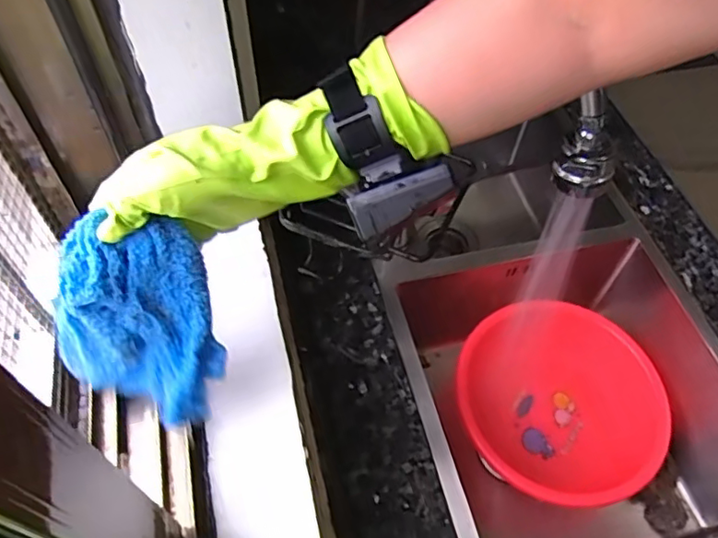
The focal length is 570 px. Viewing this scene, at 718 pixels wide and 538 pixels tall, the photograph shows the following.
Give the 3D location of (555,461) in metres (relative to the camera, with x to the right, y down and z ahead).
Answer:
(0.273, 0.268, 0.781)

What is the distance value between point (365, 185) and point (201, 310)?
13.9cm

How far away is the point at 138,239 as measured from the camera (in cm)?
35.8

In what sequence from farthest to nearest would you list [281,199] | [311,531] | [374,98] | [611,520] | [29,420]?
[611,520], [311,531], [281,199], [374,98], [29,420]

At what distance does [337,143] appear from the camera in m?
0.342

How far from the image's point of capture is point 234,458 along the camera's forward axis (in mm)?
458

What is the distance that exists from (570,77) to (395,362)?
419 mm

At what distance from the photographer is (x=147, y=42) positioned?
1.386 feet

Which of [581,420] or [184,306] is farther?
[581,420]

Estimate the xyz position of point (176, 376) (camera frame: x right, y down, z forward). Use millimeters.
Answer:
(-126, 74, 403)

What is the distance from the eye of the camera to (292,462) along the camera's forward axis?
1.484 feet

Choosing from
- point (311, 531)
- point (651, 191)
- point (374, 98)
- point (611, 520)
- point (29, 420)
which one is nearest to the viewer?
point (29, 420)

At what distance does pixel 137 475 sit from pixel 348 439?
20.8 cm

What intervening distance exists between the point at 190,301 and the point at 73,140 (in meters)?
0.303

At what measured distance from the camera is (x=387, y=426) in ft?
2.045

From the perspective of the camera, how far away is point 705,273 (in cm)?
75.8

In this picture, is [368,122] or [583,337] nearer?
[368,122]

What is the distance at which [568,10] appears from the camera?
0.952 ft

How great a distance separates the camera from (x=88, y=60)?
432mm

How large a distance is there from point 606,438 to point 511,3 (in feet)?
2.250

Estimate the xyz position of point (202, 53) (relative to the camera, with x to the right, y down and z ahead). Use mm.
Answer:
(-120, -165, 440)

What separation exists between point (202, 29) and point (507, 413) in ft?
2.182

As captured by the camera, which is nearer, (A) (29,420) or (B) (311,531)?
(A) (29,420)
